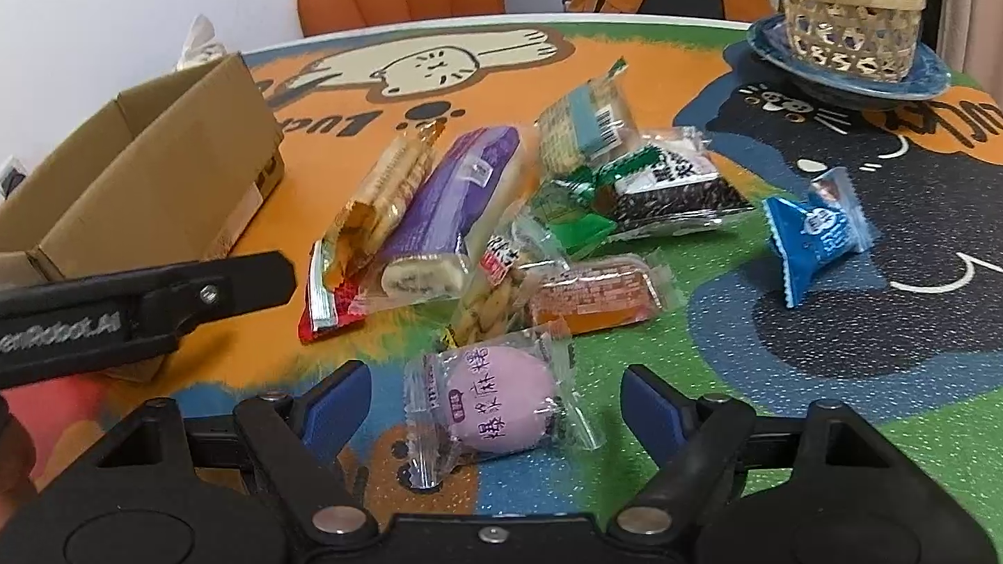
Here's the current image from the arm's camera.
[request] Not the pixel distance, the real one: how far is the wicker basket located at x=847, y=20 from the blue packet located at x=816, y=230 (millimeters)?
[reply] 177 mm.
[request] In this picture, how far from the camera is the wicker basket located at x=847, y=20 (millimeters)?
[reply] 246 mm.
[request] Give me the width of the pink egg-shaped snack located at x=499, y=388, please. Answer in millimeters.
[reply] 34 mm.
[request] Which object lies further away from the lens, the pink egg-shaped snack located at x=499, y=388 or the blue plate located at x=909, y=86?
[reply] The blue plate.
